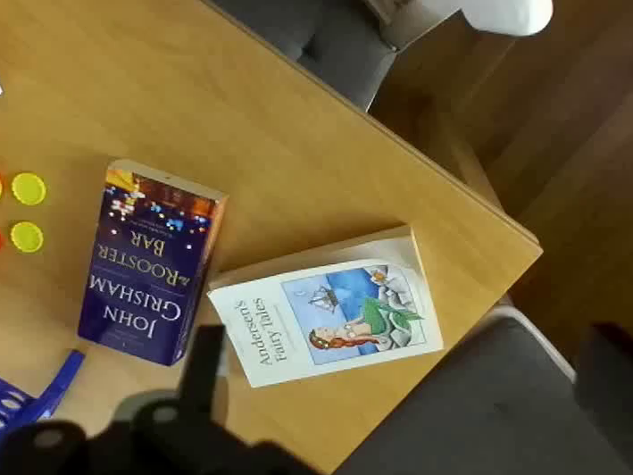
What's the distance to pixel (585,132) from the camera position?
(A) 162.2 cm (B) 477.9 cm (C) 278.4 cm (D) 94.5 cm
A
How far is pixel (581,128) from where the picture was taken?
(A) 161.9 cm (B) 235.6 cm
A
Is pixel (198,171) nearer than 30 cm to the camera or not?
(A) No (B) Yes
A
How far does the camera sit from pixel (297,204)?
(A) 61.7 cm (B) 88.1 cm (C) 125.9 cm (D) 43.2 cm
A
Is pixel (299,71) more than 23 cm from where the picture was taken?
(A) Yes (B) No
A
